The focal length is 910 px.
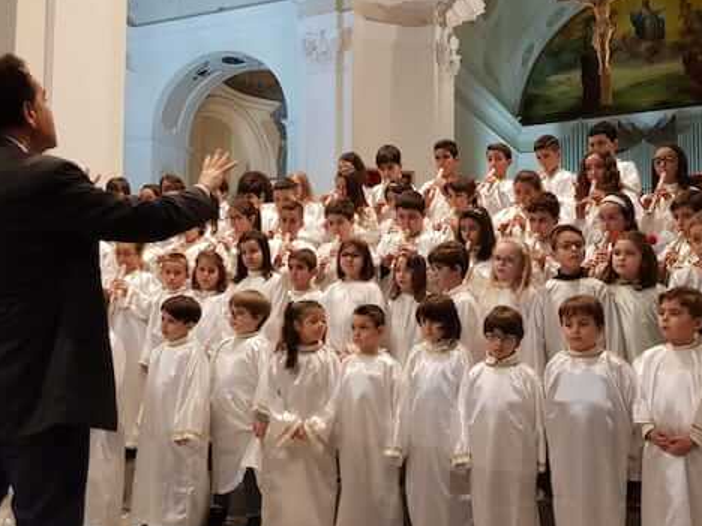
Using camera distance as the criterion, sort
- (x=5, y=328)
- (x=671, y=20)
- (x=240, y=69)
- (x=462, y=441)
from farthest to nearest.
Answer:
(x=671, y=20) > (x=240, y=69) > (x=462, y=441) > (x=5, y=328)

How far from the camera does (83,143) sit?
6.09m

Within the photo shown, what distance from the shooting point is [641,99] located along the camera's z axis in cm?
1896

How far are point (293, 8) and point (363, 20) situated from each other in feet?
6.13

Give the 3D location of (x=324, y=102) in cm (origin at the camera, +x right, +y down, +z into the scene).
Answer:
(-33, -204, 1156)

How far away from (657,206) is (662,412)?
2.23 m

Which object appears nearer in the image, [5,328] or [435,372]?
[5,328]

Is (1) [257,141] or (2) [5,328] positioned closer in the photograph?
(2) [5,328]

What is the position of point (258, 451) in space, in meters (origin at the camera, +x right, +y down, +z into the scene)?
(-0.50, 1.02, 4.94)

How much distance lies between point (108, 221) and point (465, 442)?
2424mm

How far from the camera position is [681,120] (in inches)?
735

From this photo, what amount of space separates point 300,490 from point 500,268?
1595 mm

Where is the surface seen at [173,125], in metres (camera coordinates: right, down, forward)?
(-2.90, -2.26, 14.97)

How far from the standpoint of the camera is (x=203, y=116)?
16.9m

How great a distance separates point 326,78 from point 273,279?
6.11 meters

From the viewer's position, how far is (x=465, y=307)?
5.01 m

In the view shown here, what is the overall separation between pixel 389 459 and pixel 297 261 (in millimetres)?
1378

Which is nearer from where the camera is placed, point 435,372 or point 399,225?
point 435,372

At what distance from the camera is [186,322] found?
17.3 ft

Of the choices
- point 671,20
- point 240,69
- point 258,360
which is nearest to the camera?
point 258,360

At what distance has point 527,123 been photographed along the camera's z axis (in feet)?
65.6

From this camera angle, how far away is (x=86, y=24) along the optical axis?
20.0ft

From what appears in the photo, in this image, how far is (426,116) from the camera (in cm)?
1194
